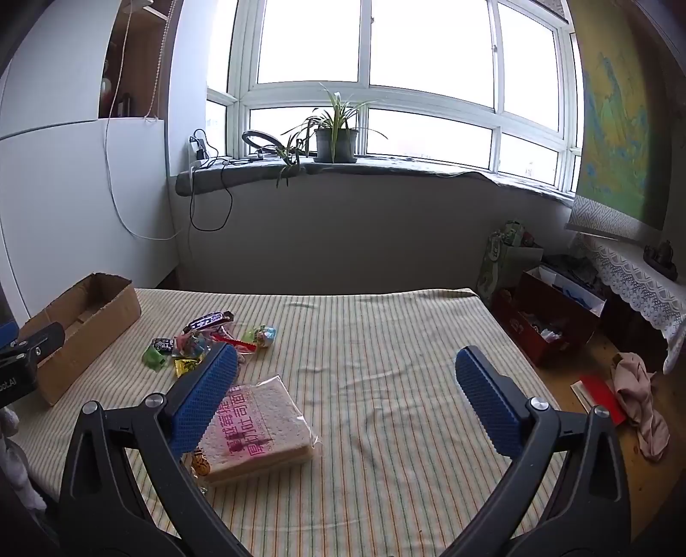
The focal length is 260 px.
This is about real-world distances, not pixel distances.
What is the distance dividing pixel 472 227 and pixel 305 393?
0.768 meters

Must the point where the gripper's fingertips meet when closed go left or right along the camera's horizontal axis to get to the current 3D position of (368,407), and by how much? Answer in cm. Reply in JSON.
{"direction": "right", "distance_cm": 2.4}

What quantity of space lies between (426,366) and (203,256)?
776mm

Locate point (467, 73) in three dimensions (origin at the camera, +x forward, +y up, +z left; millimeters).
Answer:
(1175, 1231, -765)

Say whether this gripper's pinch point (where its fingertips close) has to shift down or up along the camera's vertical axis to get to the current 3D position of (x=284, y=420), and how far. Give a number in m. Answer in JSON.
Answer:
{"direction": "down", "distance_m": 0.093}

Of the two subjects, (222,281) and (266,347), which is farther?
(222,281)

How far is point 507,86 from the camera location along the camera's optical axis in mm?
1167

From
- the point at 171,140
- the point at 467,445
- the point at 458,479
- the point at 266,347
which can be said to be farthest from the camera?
the point at 171,140

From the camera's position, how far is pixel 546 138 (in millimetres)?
1300

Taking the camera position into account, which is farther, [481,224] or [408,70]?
[408,70]

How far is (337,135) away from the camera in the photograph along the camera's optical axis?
2.274ft

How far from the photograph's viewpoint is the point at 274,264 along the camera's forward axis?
0.818 m

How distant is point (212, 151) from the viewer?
875 mm

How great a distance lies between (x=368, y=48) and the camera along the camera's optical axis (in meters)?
1.105

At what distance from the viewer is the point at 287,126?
131.8cm

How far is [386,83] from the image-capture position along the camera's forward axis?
1224 millimetres

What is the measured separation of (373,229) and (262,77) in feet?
3.895

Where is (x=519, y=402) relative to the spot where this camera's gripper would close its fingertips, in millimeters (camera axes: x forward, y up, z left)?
(-68, -5, -54)

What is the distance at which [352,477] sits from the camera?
17.6 centimetres

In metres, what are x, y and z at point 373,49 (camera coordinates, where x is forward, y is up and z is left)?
(1.119, 1.276, -0.168)

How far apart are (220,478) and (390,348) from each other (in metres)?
0.254

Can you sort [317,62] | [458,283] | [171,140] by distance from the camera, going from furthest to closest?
[317,62] > [458,283] > [171,140]

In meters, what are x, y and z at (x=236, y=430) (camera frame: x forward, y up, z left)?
(0.181, -0.135, 0.091)

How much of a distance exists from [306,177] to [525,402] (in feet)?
2.437

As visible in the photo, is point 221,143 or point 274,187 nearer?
point 274,187

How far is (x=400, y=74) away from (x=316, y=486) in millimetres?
1711

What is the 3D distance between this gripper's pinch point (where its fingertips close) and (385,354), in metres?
0.213
